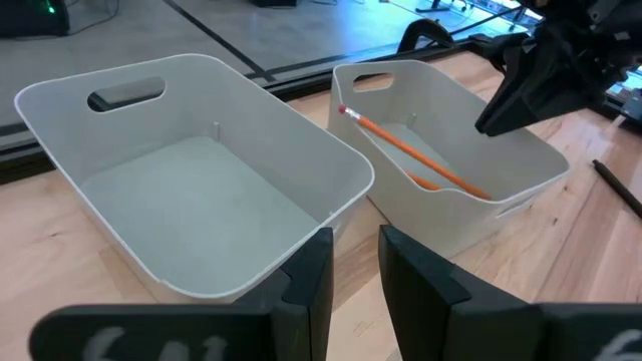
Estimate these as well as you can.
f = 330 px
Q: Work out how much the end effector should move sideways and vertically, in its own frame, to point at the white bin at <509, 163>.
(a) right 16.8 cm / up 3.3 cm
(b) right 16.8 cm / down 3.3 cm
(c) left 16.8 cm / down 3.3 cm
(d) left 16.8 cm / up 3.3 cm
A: (b) right 16.8 cm / down 3.3 cm
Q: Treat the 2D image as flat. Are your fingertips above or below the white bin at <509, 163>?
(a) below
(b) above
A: (a) below
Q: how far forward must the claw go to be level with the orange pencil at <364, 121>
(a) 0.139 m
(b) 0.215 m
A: (b) 0.215 m
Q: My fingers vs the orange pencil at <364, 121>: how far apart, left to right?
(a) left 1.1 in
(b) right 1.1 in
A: (b) right 1.1 in
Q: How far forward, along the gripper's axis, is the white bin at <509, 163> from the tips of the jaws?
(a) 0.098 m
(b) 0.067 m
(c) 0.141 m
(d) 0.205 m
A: (d) 0.205 m
